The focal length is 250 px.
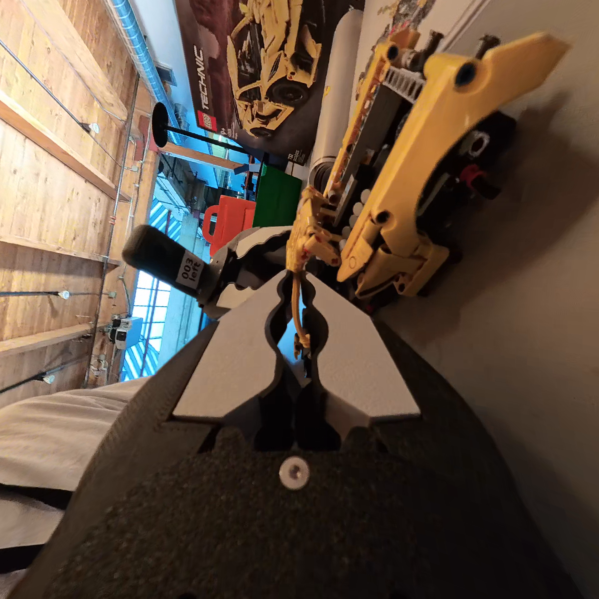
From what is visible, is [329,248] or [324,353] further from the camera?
[329,248]

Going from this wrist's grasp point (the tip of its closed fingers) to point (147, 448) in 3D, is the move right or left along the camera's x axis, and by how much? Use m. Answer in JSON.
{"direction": "left", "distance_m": 0.034}

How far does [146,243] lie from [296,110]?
16.31 inches

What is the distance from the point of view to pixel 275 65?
41.4cm

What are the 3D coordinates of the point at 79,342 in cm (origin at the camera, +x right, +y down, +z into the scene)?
(-389.5, 75.5, 445.4)

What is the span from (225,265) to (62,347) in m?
5.418

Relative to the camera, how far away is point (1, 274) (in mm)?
2865

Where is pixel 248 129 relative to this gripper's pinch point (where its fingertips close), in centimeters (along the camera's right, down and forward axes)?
(-11.1, -35.6, 39.7)

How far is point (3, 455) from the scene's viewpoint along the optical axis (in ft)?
0.823

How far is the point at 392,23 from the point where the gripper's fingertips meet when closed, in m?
0.247

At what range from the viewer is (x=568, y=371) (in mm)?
74

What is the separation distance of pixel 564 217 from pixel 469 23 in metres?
0.144

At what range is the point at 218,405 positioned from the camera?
0.066m

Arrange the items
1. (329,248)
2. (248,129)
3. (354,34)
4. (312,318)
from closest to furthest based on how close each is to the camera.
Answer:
(312,318)
(329,248)
(354,34)
(248,129)

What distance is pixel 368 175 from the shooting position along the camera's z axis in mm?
144

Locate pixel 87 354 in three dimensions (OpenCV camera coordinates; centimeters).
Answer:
(-396.5, 102.3, 469.3)

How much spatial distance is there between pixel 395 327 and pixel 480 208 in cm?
7.8

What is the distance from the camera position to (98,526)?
0.043 metres

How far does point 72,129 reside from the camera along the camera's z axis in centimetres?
353.5

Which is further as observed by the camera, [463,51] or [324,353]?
[463,51]

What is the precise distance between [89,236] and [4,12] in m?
2.609

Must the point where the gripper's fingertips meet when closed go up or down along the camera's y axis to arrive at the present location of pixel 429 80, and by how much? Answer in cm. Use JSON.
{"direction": "up", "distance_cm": 6.0}

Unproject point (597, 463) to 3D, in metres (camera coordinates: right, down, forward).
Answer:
(0.077, 0.043, 0.065)

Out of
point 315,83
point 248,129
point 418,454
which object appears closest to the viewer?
point 418,454

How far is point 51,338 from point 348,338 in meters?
4.839

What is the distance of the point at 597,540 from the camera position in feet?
0.207

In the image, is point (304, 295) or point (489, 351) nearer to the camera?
point (489, 351)
